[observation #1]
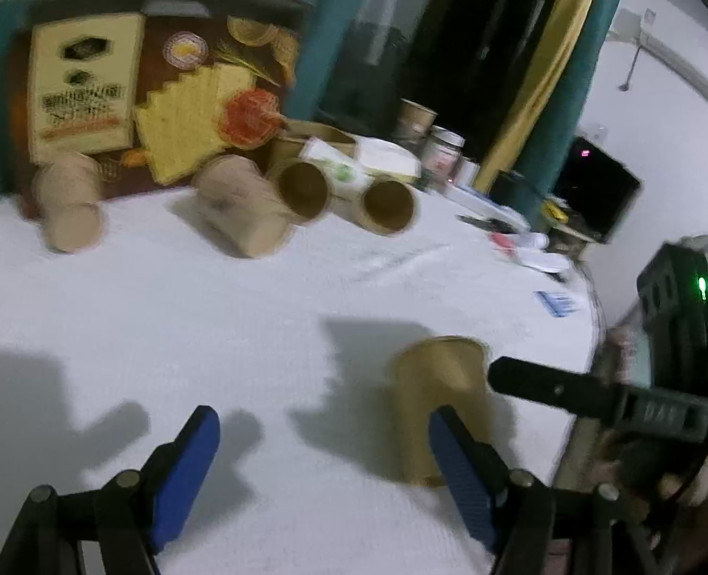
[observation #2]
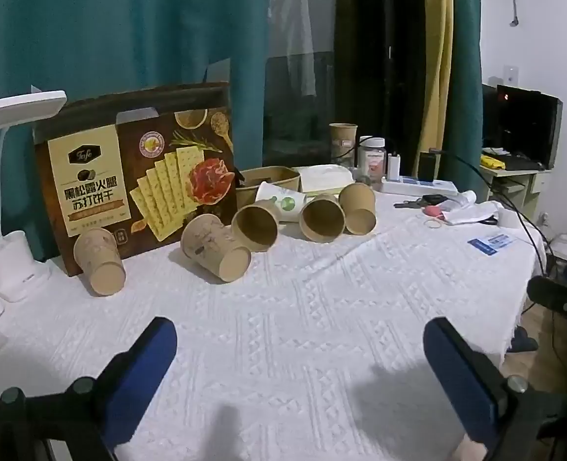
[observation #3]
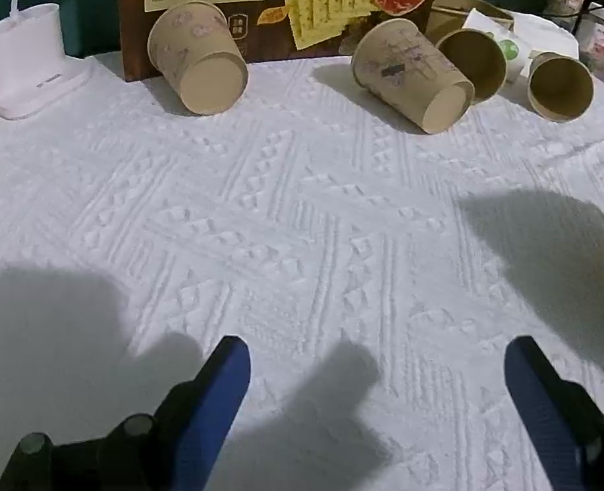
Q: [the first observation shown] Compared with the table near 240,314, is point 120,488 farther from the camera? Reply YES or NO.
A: NO.
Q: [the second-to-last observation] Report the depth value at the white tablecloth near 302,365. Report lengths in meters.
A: The depth is 0.276 metres.
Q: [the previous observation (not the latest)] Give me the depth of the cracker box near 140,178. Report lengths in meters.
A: Roughly 0.434 metres from the viewpoint.
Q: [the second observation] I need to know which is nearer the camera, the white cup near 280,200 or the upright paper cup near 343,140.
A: The nearer one is the white cup.
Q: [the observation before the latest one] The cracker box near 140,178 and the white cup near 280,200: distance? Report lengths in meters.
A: Best guess: 0.245 metres.
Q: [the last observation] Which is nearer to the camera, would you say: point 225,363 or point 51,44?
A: I'd say point 225,363.
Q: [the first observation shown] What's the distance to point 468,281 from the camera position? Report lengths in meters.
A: Maybe 0.406 metres.
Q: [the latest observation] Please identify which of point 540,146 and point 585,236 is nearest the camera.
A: Point 585,236 sits closer.
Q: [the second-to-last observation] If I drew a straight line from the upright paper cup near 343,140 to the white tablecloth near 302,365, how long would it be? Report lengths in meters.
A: Best guess: 0.621 metres.
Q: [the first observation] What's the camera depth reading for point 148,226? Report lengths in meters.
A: 0.287 metres or so.
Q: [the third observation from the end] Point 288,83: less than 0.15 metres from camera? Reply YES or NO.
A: NO.
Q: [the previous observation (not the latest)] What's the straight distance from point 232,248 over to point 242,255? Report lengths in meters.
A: They're about 0.022 metres apart.
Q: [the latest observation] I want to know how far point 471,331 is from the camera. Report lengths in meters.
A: Estimated at 0.184 metres.
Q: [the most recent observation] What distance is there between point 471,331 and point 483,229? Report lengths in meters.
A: Somewhere around 0.080 metres.
